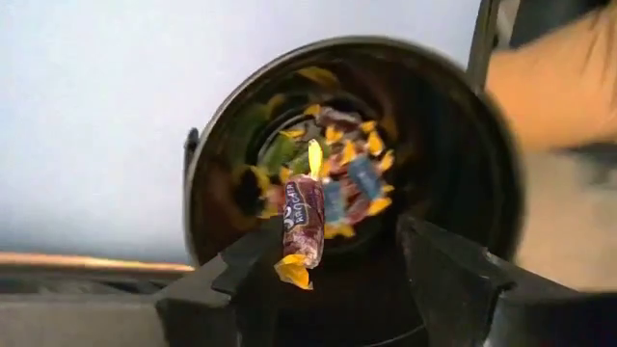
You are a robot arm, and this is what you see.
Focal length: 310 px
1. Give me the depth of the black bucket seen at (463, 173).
Looking through the camera, the black bucket seen at (463, 173) is about 17.6 centimetres away.
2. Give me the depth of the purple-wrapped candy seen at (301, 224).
Looking through the camera, the purple-wrapped candy seen at (301, 224) is about 10.1 centimetres away.
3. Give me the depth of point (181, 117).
Looking through the camera, point (181, 117) is about 23.1 centimetres away.
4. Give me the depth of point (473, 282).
Looking through the camera, point (473, 282) is about 6.4 centimetres away.
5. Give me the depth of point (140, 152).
Looking through the camera, point (140, 152) is about 23.0 centimetres away.
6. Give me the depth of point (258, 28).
Looking through the camera, point (258, 28) is about 22.9 centimetres away.
